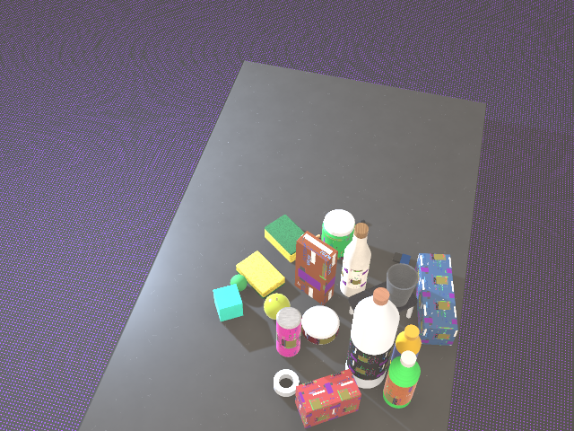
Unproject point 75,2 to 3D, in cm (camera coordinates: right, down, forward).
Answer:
(-100.6, -101.5, 341.2)

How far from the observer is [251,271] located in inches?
66.72

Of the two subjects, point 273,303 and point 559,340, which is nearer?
point 273,303

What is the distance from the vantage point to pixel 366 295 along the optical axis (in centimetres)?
161.4

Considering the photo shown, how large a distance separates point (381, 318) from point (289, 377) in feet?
1.022

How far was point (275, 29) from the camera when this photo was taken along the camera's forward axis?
3.301m

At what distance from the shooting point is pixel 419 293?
1.647 m

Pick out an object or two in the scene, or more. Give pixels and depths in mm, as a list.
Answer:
- can (320, 325): 1597 mm
- sponge (260, 274): 1690 mm

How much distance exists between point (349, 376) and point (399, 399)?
116 mm

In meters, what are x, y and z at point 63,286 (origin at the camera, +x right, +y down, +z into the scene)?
(-0.758, 0.242, 2.427)

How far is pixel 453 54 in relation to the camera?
3203 mm

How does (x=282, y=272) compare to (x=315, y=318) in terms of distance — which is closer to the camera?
(x=315, y=318)

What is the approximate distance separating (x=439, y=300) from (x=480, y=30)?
2078 millimetres

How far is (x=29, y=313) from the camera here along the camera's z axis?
2.361 metres

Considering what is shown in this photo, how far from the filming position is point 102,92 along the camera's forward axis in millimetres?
3023

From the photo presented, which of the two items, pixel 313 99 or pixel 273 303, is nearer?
pixel 273 303

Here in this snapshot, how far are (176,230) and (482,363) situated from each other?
3.611 ft

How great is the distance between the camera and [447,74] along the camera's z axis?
122.85 inches
